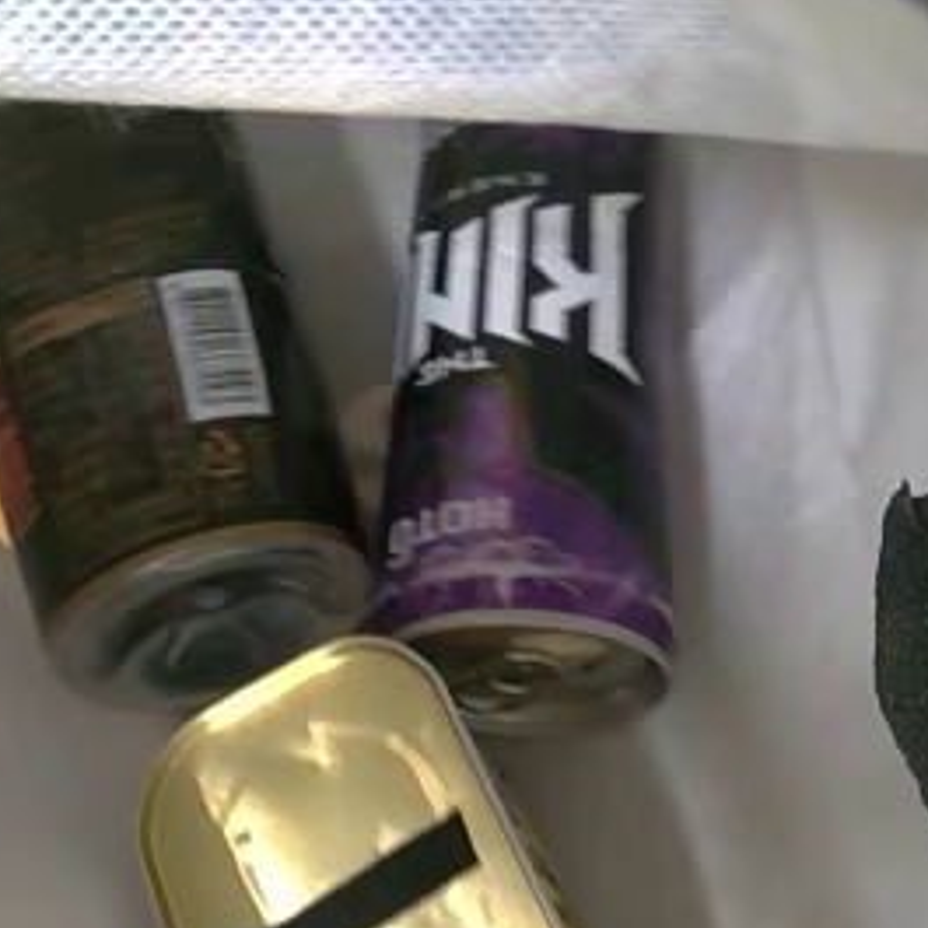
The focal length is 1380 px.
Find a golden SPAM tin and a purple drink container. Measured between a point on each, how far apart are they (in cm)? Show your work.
Golden SPAM tin: pixel (313, 828), depth ≈ 22.0 cm
Purple drink container: pixel (523, 407), depth ≈ 24.0 cm
Gap across the image ≈ 7.6 cm
Depth gap = 24.0 - 22.0 = 2.0 cm
Distance = √(gap across the image² + depth gap²) = √(7.6² + 2.0²) = 7.9 cm
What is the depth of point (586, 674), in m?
0.24
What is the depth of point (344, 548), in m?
0.24
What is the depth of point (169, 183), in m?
0.27
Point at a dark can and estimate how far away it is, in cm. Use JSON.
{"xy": [127, 390], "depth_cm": 24.2}
